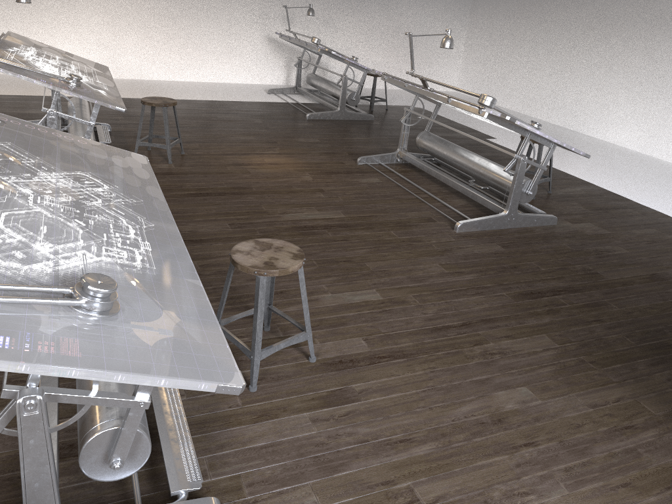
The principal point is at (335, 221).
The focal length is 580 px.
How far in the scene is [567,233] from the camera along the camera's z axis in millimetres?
4569

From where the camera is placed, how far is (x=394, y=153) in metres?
5.89

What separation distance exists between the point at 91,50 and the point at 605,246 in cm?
757

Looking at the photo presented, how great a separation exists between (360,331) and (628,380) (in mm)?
1290

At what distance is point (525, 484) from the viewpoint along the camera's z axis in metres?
2.08

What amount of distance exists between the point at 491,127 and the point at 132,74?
549cm

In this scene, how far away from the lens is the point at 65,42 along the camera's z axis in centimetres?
845

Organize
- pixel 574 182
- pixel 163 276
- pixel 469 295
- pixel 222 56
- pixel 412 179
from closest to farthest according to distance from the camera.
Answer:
1. pixel 163 276
2. pixel 469 295
3. pixel 412 179
4. pixel 574 182
5. pixel 222 56

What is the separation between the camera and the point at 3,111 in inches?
248

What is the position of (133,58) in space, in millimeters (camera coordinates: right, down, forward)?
(-3096, -2491, 8886)

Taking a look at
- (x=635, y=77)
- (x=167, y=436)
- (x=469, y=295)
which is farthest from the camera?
(x=635, y=77)

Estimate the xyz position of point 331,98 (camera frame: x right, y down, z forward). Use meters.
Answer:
(-0.06, -1.87, 8.82)

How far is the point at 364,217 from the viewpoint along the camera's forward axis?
4.42 metres

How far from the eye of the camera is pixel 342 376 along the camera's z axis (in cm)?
256

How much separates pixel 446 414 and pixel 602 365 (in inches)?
38.4

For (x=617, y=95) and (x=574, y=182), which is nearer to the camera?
(x=574, y=182)

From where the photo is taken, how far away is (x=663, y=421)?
2.50 metres

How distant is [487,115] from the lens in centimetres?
412

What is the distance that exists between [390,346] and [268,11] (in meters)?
7.83

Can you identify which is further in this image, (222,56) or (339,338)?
(222,56)

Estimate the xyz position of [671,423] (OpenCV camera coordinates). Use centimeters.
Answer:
(144, 87, 249)

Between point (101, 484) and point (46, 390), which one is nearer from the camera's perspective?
point (46, 390)

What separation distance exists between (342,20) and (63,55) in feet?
18.4
